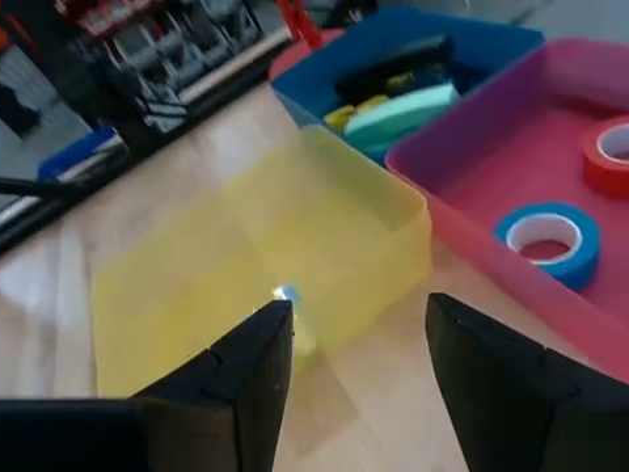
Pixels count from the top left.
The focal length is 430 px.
Q1. The blue bin at (492, 45) sideways from the fingers: how far?
A1. Estimate: 15.7 cm to the right.

Q2. Estimate depth: the blue bin at (492, 45).
A2. The blue bin at (492, 45) sits about 40.7 cm away.

